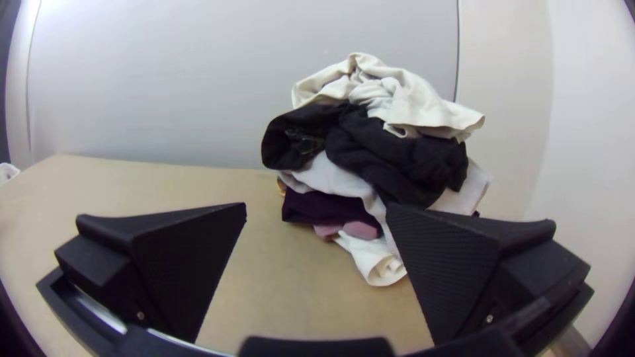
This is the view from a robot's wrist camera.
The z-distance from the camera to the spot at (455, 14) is 57cm.
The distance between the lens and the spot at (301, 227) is 33cm.
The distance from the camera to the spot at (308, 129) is 29cm.
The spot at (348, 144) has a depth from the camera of 24cm.
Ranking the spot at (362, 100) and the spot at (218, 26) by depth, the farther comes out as the spot at (218, 26).
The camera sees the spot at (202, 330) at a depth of 14cm.
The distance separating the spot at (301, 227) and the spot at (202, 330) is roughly 22cm.
